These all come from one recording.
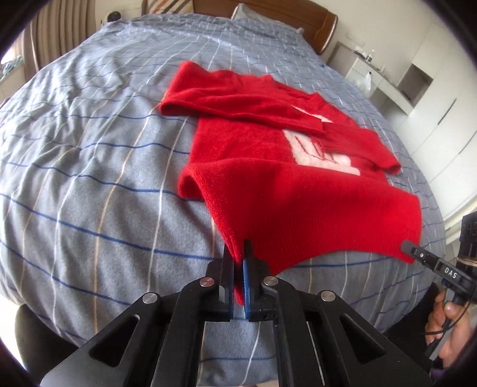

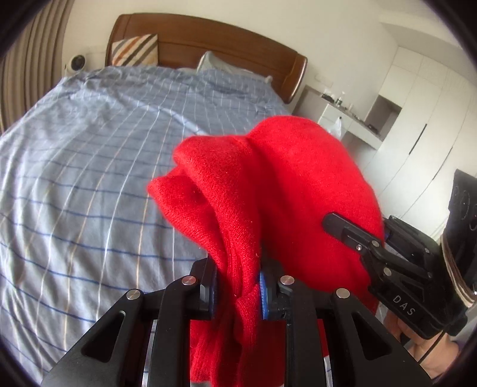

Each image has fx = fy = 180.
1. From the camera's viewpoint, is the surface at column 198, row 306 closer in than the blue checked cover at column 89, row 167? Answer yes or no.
Yes
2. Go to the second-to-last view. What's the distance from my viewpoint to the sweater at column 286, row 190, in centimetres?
15.8 centimetres
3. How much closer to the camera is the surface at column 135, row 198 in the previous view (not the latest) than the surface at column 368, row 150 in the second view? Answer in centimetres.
184.4 centimetres
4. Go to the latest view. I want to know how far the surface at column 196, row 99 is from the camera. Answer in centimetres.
80.2 centimetres
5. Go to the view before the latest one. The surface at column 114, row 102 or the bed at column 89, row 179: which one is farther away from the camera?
The surface at column 114, row 102
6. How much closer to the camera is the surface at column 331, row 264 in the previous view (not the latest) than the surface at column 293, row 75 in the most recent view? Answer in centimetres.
125.2 centimetres
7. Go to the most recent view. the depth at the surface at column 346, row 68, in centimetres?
145.0 centimetres
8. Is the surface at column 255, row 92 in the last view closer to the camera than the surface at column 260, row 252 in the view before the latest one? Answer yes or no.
No
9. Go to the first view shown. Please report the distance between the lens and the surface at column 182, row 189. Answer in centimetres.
15.3 centimetres
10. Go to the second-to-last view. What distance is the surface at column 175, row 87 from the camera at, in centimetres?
22.5 centimetres
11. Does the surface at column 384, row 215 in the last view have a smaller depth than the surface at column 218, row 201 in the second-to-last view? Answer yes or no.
No
